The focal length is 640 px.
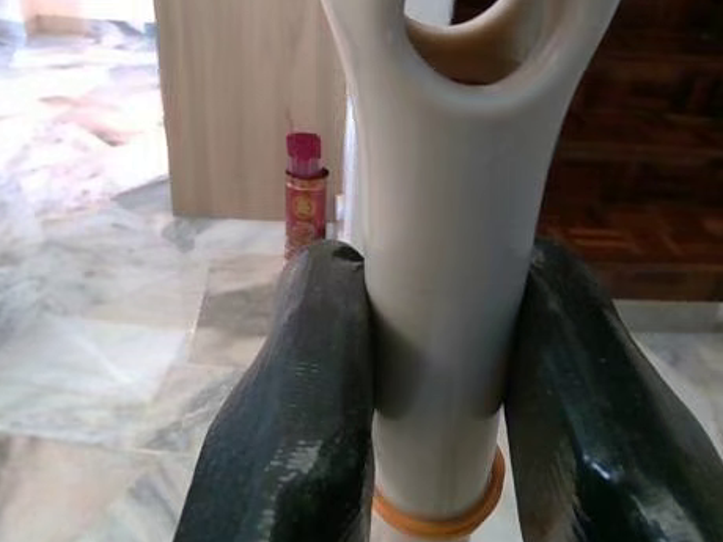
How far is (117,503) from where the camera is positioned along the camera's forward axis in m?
0.95

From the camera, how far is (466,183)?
65mm

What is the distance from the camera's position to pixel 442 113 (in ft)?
0.20

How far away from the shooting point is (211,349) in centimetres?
124.3

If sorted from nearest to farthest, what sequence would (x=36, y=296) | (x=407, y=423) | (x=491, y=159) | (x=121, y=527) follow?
(x=491, y=159), (x=407, y=423), (x=121, y=527), (x=36, y=296)

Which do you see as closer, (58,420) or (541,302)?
(541,302)

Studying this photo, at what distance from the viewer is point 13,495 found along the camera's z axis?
3.140ft

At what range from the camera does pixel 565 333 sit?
0.244ft

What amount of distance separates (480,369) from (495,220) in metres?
0.02

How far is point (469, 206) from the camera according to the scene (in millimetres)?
67

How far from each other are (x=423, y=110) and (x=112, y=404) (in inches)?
45.57

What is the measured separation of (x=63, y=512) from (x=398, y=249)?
1.02 metres

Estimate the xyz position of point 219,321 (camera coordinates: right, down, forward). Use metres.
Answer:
(-0.284, 0.100, 1.314)

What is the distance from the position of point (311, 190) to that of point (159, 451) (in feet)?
2.05

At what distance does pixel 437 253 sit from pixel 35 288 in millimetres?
1470

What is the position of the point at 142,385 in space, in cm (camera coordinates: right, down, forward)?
(-38.2, 20.0, 115.1)

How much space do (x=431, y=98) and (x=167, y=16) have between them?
150.6 cm

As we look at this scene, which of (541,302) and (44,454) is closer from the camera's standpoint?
(541,302)

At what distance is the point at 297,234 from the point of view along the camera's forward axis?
1472mm

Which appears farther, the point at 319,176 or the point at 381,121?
the point at 319,176

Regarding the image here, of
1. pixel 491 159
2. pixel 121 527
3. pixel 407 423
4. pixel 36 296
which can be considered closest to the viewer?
pixel 491 159

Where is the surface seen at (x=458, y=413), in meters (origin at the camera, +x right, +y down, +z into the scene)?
(0.013, 0.019, 0.087)

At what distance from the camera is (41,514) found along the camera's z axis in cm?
93.7
